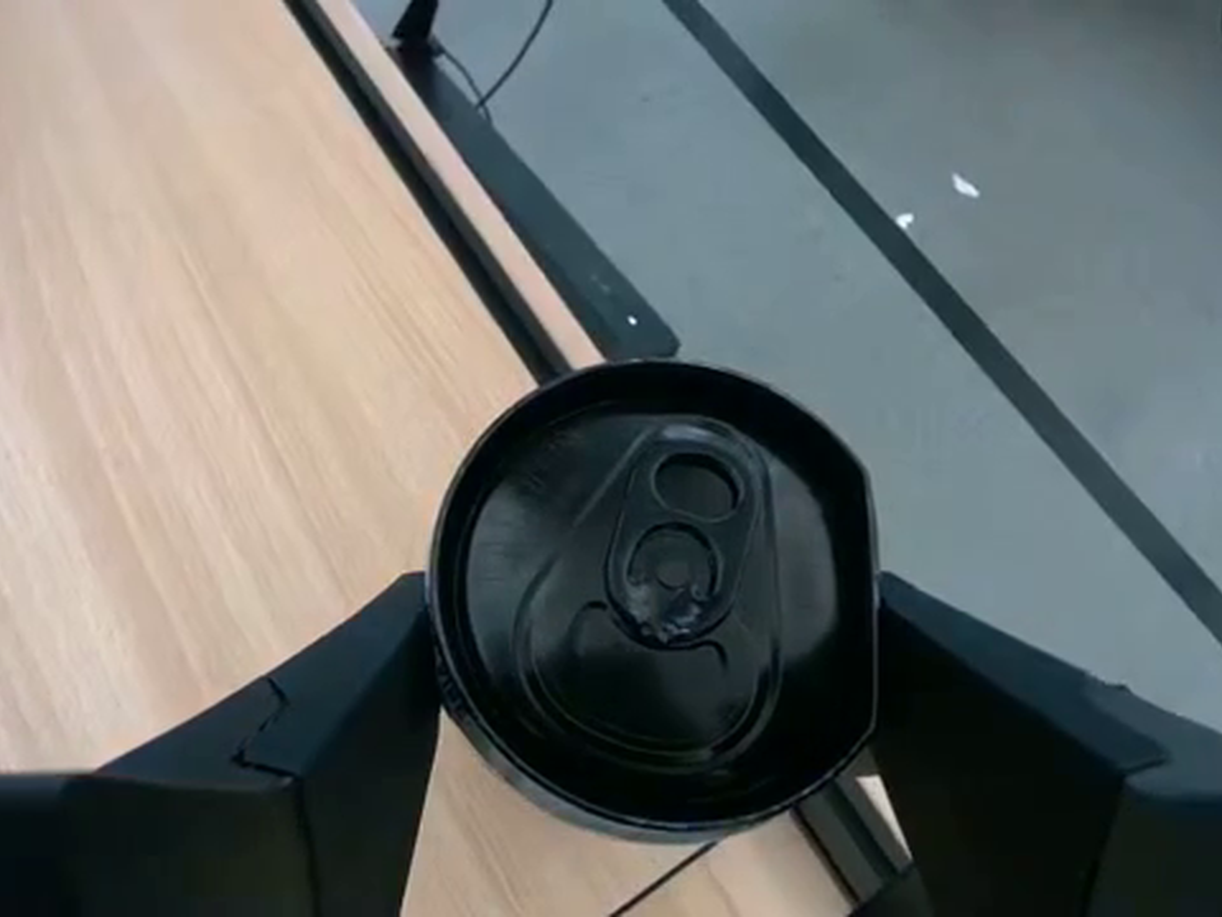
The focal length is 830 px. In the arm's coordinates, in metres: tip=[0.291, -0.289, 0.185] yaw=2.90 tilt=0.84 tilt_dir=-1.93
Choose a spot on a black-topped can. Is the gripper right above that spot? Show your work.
Black-topped can: pixel (658, 594)
Where the gripper would land: (657, 602)
Gap right in the image ≈ -0.004 m
Gap up in the image ≈ -0.005 m
Image right, in the arm's axes = (cos(yaw), sin(yaw)) = (cos(2.90), sin(2.90)) = (-0.971, 0.239)
Image up, in the arm's axes = (-sin(yaw), cos(yaw)) = (-0.239, -0.971)
Move = gap right * image right + gap up * image up = -0.004 * (-0.971, 0.239) + (-0.005) * (-0.239, -0.971) = (0.005, 0.004) m
Target = tip + move = (0.291, -0.289) + (0.005, 0.004) = (0.296, -0.285) m
Distance to move = sqrt(0.005^2 + 0.004^2) = 0.006 m
Lined up (within 0.02 m)? 0.006 < 0.02, so yes
